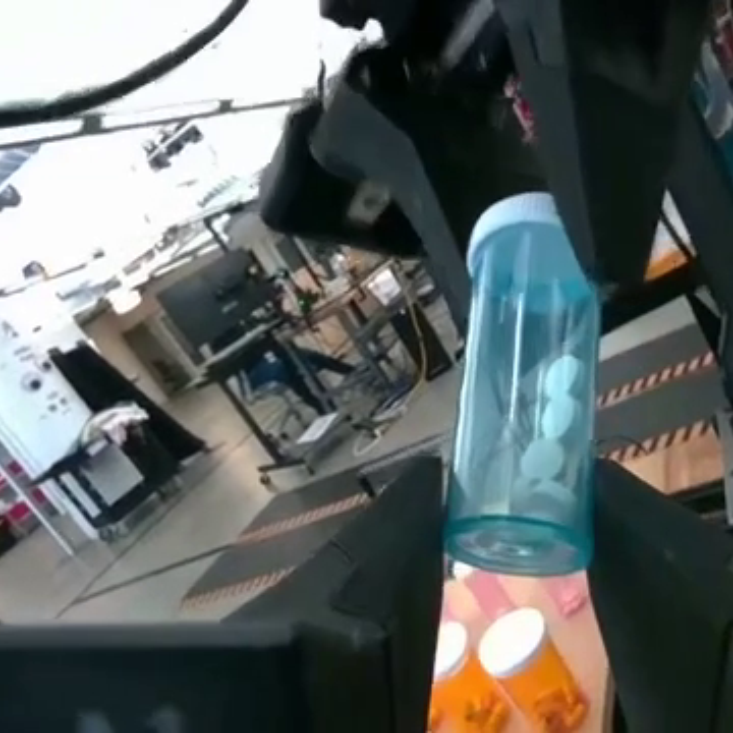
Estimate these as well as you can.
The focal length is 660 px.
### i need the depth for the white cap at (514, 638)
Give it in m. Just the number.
0.404

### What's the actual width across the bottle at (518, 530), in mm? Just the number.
20

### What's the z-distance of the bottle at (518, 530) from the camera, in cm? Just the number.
9.0

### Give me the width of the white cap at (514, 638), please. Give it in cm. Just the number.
4.6

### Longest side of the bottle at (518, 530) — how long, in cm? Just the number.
6.4

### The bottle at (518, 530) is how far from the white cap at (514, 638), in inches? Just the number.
13.6

